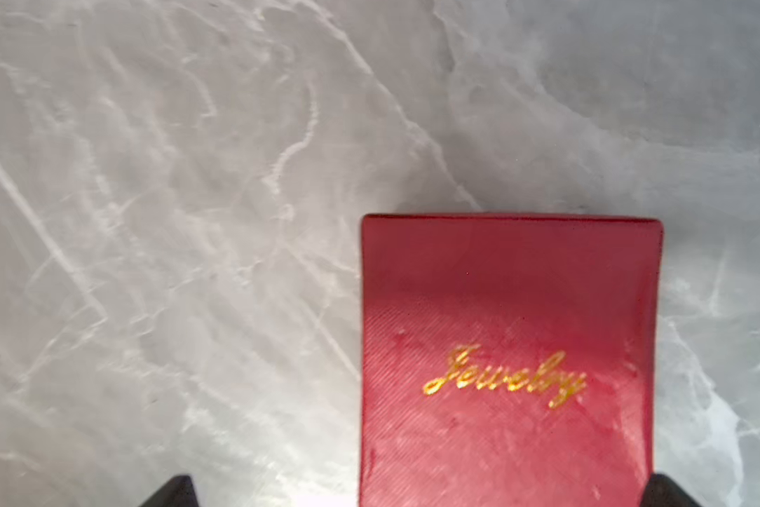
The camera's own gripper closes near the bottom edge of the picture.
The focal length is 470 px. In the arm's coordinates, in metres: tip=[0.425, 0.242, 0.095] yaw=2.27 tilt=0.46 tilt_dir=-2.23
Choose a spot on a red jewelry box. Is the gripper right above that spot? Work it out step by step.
Red jewelry box: pixel (510, 305)
Going straight down, the gripper lands at: (436, 418)
Offset right in the picture ≈ 0.021 m
Offset up in the picture ≈ 0.031 m
Picture right, in the arm's axes = (cos(yaw), sin(yaw)) = (cos(2.27), sin(2.27)) = (-0.644, 0.765)
Picture up, in the arm's axes = (-sin(yaw), cos(yaw)) = (-0.765, -0.644)
Move = offset right × picture right + offset up × picture up = 0.021 × (-0.644, 0.765) + 0.031 × (-0.765, -0.644) = (-0.037, -0.004) m
Target = tip + move = (0.425, 0.242) + (-0.037, -0.004) = (0.388, 0.238) m
Length of the move = √((-0.037)² + (-0.004)²) = 0.037 m
Lined up (within 0.02 m)? 0.037 ≥ 0.02, so no
